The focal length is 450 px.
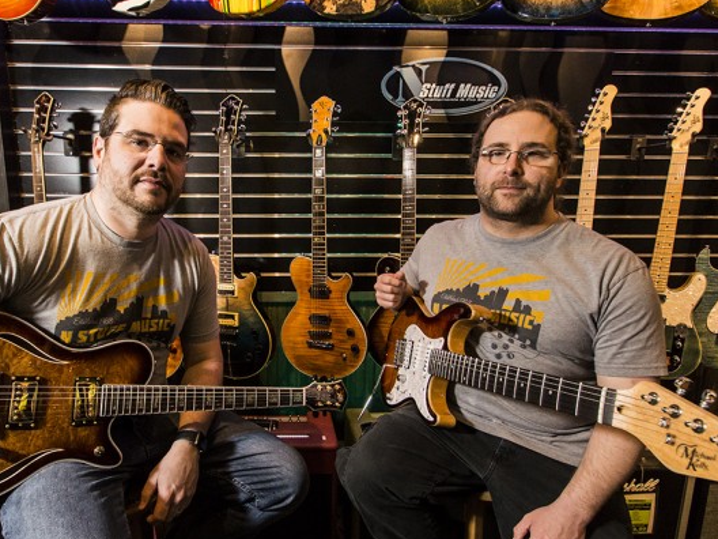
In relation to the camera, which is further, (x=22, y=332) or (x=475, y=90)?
(x=475, y=90)

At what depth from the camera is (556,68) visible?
266 centimetres

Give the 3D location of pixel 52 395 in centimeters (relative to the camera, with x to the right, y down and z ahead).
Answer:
(-91, 37, 120)

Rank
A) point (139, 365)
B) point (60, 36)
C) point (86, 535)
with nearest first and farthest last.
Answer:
point (86, 535), point (139, 365), point (60, 36)

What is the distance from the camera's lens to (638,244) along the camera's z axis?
2.91m

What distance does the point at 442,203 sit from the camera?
8.94 ft

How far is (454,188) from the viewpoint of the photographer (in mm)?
2712

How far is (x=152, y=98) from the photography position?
1.46m

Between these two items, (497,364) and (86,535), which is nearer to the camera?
(86,535)

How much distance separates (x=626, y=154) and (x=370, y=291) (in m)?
1.65

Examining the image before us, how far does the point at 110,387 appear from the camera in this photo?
1.28 m

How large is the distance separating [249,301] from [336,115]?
3.57ft

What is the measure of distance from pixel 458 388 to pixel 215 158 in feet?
5.96

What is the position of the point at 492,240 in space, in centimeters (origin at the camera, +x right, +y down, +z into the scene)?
(49, -10, 174)

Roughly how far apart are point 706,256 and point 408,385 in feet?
6.15

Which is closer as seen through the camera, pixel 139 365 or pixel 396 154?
pixel 139 365

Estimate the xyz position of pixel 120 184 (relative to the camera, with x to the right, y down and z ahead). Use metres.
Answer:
(-0.79, -0.28, 1.40)

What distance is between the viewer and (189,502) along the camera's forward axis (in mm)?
1391

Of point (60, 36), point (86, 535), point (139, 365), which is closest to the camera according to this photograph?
point (86, 535)

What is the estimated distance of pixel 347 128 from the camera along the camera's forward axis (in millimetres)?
2588

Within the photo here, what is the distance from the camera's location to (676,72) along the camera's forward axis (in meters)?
2.82

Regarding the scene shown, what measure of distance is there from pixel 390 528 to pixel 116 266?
4.19 feet

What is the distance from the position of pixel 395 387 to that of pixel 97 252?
4.08 ft
